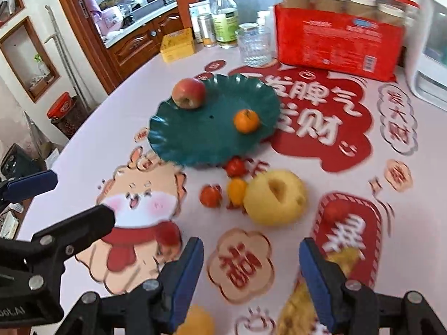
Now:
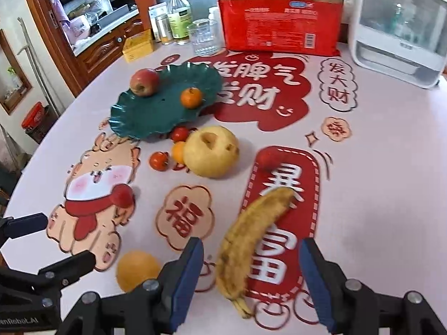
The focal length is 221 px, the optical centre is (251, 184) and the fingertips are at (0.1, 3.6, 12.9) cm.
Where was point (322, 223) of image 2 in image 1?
[379, 282]
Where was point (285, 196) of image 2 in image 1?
[352, 259]
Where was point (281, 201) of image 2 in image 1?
[348, 263]
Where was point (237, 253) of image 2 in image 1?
[301, 317]
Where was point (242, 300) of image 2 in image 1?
out of view
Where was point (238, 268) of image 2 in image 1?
[300, 331]
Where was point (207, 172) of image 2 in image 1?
[270, 221]
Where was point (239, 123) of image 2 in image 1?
[300, 159]
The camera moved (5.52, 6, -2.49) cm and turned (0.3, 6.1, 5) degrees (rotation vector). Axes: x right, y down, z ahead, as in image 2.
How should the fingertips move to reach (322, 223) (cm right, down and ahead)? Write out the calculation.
In image 1: (379, 282)
Lens distortion: too large to triangulate
Estimated depth: about 25.6 cm
Right of the camera: about 8.6 cm
Down from the camera: about 4.7 cm
From the fingertips = (right, down, depth) - fingertips = (8.6, 4.7, 25.6) - (0.1, 3.6, 12.9) = (8.5, 1.1, 12.7) cm
Between the fingers? no
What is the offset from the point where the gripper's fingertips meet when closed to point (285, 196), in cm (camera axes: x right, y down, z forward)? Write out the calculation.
In image 1: (352, 259)
Lens distortion: too large to triangulate
Estimated depth: about 24.8 cm
Right of the camera = (x - centre x) * depth / focal length = (285 - 251) * 24.8 / 221 = 3.8 cm
Down from the camera = (y - centre y) * depth / focal length = (196 - 184) * 24.8 / 221 = 1.3 cm
From the fingertips = (right, down, depth) - fingertips = (3.8, 1.3, 24.8) - (0.1, 3.6, 12.9) = (3.7, -2.3, 11.9) cm
Between the fingers? no
